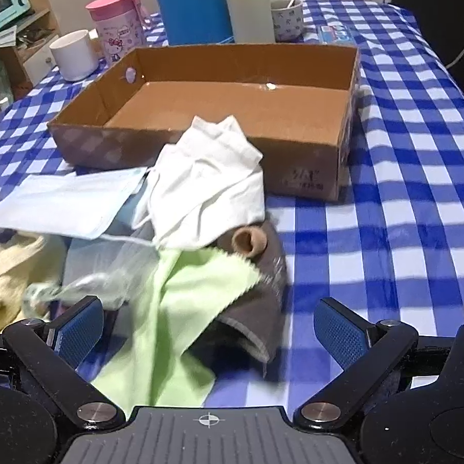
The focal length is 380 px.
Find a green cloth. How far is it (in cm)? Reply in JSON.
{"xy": [179, 316], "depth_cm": 23.5}
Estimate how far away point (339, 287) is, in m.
0.279
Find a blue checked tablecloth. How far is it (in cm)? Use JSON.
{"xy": [440, 215], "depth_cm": 30.3}
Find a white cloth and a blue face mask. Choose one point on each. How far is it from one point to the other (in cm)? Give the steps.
White cloth: pixel (209, 183), depth ≈ 30.9 cm
Blue face mask: pixel (67, 199), depth ≈ 33.6 cm
Gap in the image plane ≈ 13.1 cm
Depth gap = 33.6 - 30.9 = 2.7 cm
Straight-line distance = √(gap in the image plane² + depth gap²) = √(13.1² + 2.7²) = 13.4 cm
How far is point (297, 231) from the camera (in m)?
0.328
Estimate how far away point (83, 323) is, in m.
0.111
